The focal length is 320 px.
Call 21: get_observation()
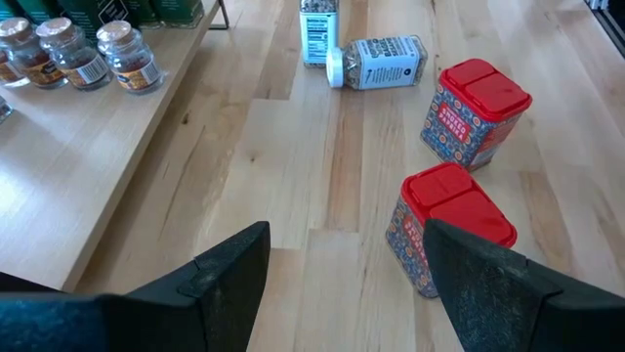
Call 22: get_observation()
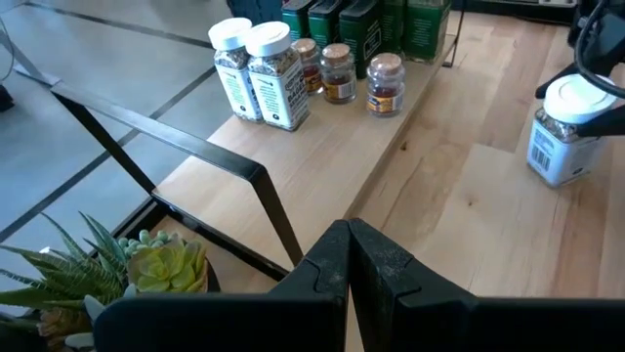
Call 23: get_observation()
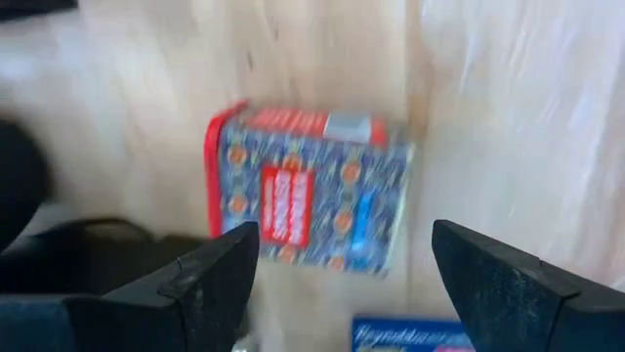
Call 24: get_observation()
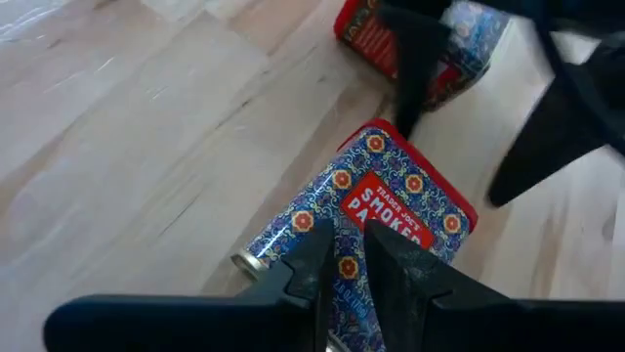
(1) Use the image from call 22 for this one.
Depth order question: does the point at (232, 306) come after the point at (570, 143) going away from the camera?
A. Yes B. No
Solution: B
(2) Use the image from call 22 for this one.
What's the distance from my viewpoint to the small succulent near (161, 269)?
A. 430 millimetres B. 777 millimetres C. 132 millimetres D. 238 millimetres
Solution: D
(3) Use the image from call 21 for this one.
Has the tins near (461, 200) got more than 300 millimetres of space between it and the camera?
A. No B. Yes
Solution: A
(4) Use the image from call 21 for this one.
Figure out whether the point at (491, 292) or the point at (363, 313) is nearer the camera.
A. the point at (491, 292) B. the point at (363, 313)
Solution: A
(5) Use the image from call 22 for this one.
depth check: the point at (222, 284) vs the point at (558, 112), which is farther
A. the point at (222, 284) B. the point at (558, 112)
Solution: A
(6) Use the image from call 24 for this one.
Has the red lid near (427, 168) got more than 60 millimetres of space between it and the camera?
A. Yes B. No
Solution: A
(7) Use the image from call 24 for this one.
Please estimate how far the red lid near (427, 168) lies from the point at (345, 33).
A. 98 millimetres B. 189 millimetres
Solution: A
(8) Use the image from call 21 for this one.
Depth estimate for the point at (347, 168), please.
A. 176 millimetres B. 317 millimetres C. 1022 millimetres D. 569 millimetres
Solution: B
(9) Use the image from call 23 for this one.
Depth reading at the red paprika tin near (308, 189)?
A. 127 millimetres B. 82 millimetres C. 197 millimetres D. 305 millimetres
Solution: A
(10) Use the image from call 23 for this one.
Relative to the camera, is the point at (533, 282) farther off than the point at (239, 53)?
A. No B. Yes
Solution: A
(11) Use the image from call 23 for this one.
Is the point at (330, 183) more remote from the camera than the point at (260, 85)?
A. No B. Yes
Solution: A
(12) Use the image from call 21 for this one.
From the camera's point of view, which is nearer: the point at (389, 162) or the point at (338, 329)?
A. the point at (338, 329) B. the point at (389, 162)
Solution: A
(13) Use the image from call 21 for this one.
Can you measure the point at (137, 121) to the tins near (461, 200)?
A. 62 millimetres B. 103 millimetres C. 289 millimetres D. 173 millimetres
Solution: C
